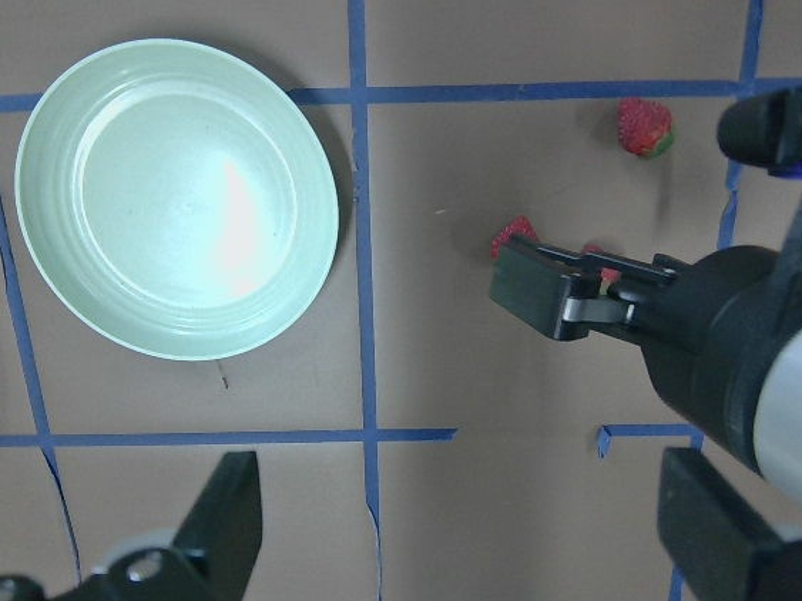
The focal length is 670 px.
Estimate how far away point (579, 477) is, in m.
0.49
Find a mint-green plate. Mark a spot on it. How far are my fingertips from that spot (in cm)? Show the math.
Where the fingertips would meet: pixel (458, 465), depth ≈ 15.9 cm
Mint-green plate: pixel (175, 188), depth ≈ 42.3 cm
Forward = object depth - fingertip depth = 42.3 - 15.9 = 26.4 cm
Right of the fingertips ≈ -16.0 cm
Down from the fingertips ≈ -11.2 cm
Distance = √(forward² + right² + down²) = √(26.4² + (-16.0)² + (-11.2)²) = 32.8 cm
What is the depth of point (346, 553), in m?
0.52
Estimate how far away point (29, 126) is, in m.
0.39
